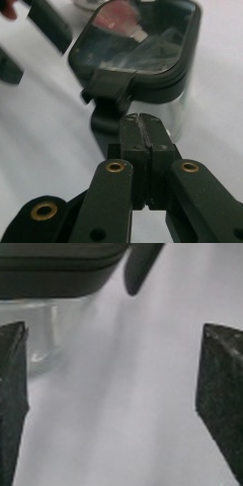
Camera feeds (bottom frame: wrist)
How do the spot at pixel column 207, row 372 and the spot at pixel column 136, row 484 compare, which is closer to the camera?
the spot at pixel column 207, row 372

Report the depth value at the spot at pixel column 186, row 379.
7.9 in

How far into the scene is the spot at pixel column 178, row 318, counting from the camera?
8.5 in

